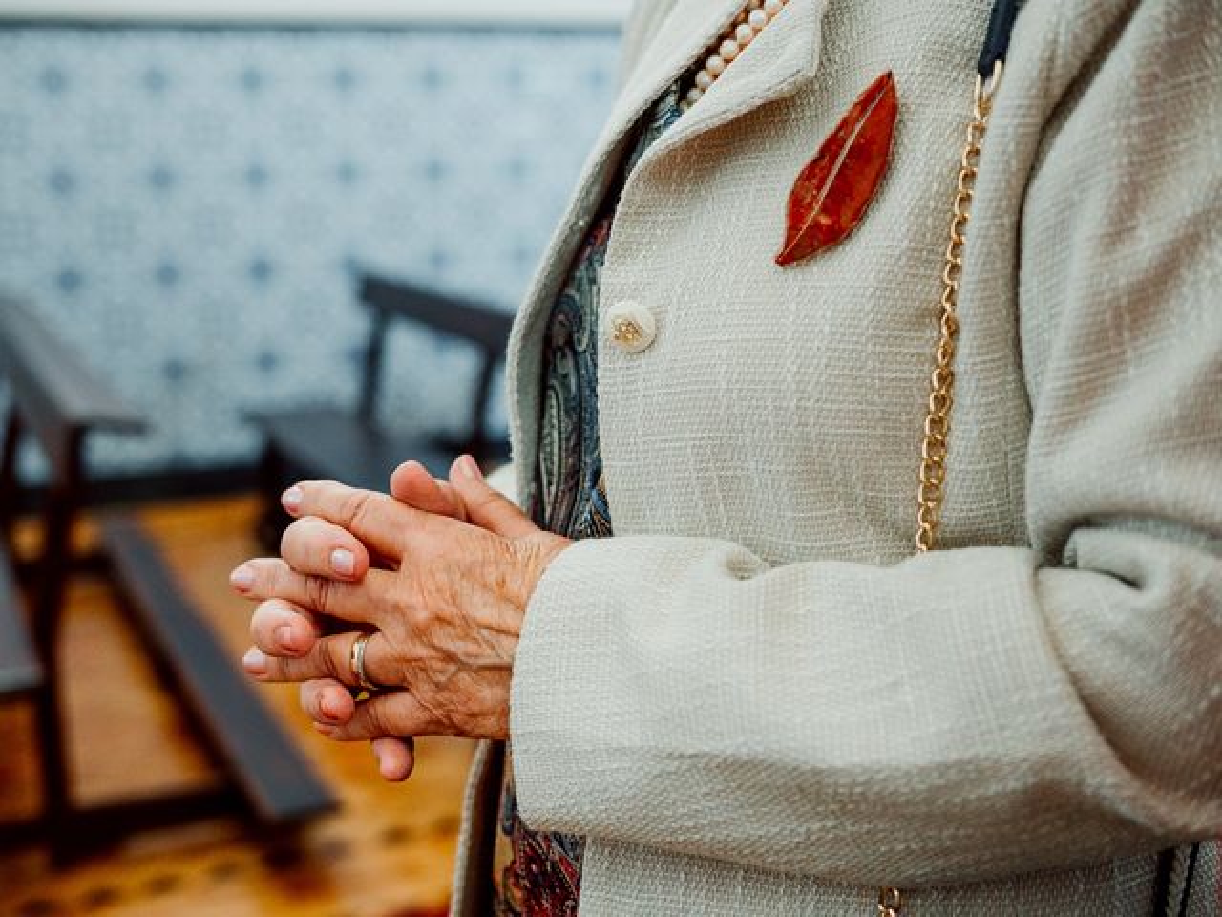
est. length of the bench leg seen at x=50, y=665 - 0.47 m
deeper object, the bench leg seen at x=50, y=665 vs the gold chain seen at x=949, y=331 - The bench leg
